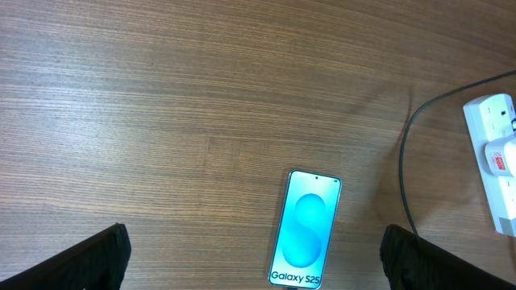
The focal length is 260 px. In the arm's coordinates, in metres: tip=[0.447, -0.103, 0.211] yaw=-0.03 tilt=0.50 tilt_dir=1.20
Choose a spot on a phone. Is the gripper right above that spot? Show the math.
Phone: at (312, 196)
Going straight down, the gripper lands at: (223, 175)
Error right in the picture ≈ 0.111 m
Error up in the picture ≈ -0.027 m
Picture right, in the arm's axes = (cos(yaw), sin(yaw)) = (cos(-0.03), sin(-0.03)) = (1.000, -0.030)
Picture up, in the arm's axes = (-sin(yaw), cos(yaw)) = (0.030, 1.000)
Move = error right × picture right + error up × picture up = 0.111 × (1.000, -0.030) + (-0.027) × (0.030, 1.000) = (0.110, -0.030) m
Goal = tip + move = (0.447, -0.103) + (0.110, -0.030) = (0.557, -0.133) m
Length of the move = √(0.110² + (-0.030)²) = 0.114 m
Lined up (within 0.02 m)? 0.114 ≥ 0.02, so no
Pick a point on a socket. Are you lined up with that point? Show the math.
Socket: at (489, 115)
Going straight down, the gripper lands at: (223, 175)
Error right in the picture ≈ 0.359 m
Error up in the picture ≈ 0.082 m
Picture right, in the arm's axes = (cos(yaw), sin(yaw)) = (cos(-0.03), sin(-0.03)) = (1.000, -0.030)
Picture up, in the arm's axes = (-sin(yaw), cos(yaw)) = (0.030, 1.000)
Move = error right × picture right + error up × picture up = 0.359 × (1.000, -0.030) + 0.082 × (0.030, 1.000) = (0.361, 0.071) m
Goal = tip + move = (0.447, -0.103) + (0.361, 0.071) = (0.808, -0.032) m
Length of the move = √(0.361² + 0.071²) = 0.368 m
Lined up (within 0.02 m)? 0.368 ≥ 0.02, so no
